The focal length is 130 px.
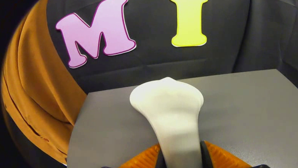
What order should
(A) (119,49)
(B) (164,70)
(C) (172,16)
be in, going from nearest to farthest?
(C) (172,16)
(A) (119,49)
(B) (164,70)

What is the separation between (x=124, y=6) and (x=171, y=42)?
0.293 metres

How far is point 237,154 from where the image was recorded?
0.347ft

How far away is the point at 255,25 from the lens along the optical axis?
1.352ft

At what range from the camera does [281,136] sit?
92 mm

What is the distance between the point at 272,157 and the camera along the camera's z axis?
0.251 feet

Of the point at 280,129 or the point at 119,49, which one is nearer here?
the point at 280,129

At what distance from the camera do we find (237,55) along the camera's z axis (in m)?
0.607

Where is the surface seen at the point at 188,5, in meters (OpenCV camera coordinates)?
(0.135, -0.397, 0.423)

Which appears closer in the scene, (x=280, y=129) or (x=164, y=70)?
(x=280, y=129)

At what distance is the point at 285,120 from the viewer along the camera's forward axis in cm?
10.5

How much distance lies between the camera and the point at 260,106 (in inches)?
5.74

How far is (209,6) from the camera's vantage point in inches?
16.46

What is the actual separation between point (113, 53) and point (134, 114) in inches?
17.02

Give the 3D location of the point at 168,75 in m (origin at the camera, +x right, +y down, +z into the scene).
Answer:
(0.103, -0.050, 0.668)

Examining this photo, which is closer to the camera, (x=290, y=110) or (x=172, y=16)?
(x=290, y=110)

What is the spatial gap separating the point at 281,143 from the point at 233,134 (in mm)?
92

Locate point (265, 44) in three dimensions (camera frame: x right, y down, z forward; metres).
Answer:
(0.585, -0.265, 0.412)

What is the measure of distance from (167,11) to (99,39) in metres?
0.317

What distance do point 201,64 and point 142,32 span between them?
14.69 inches

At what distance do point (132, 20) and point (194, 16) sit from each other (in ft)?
0.899

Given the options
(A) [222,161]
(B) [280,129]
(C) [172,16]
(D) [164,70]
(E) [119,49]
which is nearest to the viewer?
(A) [222,161]

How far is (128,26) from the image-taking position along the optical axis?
0.481m
